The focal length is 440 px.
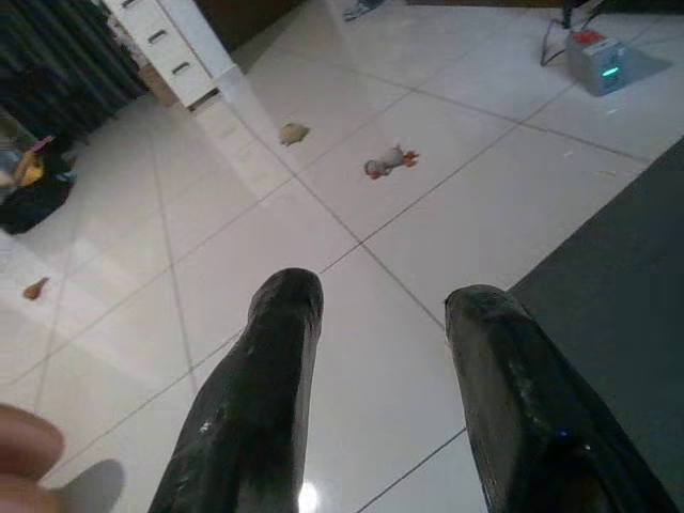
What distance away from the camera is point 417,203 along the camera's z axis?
1129mm

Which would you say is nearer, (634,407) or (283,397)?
(283,397)

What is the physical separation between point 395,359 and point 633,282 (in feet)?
1.785

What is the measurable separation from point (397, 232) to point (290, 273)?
1.002m

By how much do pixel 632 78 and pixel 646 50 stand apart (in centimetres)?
12.0

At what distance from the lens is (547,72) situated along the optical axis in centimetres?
124.7

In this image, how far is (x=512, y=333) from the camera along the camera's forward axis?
7.2 centimetres

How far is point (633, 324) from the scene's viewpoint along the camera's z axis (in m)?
0.342

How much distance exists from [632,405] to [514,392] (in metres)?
0.321

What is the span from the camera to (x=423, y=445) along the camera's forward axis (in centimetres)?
73.2

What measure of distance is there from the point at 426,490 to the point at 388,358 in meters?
0.250

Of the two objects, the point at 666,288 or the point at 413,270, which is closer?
the point at 666,288

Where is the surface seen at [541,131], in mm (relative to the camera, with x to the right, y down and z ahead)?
(503, -318, 1092)

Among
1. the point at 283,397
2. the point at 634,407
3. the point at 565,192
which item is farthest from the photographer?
the point at 565,192

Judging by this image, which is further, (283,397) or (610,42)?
(610,42)

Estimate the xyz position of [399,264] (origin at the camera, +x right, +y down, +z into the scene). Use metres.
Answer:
(0.129, 0.018, 1.015)

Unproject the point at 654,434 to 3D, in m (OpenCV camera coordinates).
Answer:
(0.216, 0.123, 0.298)

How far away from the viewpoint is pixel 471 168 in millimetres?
1122

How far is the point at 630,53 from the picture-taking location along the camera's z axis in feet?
3.708

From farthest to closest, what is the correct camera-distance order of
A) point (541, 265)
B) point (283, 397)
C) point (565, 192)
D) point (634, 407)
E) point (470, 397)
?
point (565, 192) > point (541, 265) > point (634, 407) > point (470, 397) > point (283, 397)

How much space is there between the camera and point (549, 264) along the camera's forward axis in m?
0.419

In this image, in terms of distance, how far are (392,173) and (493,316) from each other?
1.218 m

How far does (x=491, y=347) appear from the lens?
73 mm
